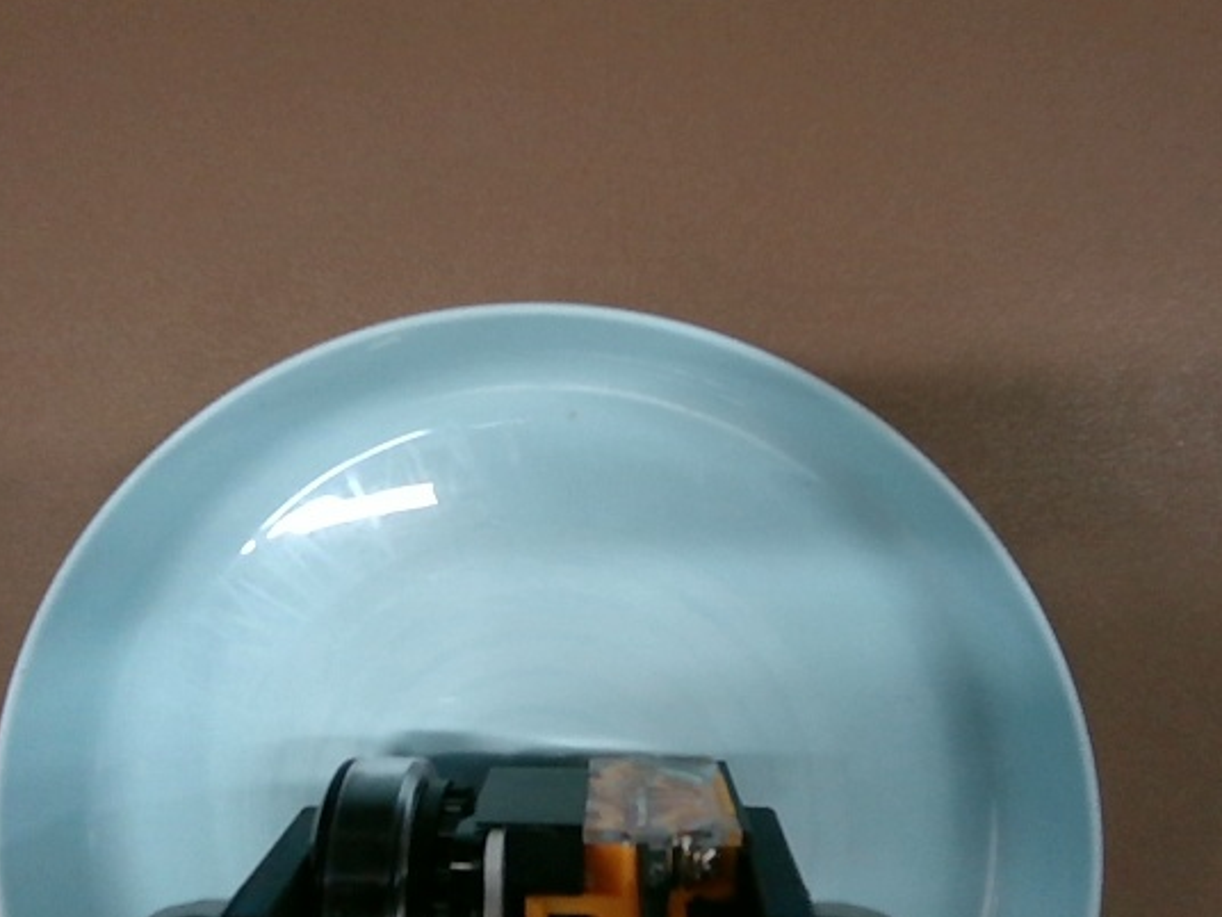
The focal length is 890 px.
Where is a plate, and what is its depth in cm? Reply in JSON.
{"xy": [516, 525], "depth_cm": 15.7}
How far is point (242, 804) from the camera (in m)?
0.16
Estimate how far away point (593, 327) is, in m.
0.14
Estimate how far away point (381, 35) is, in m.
0.16
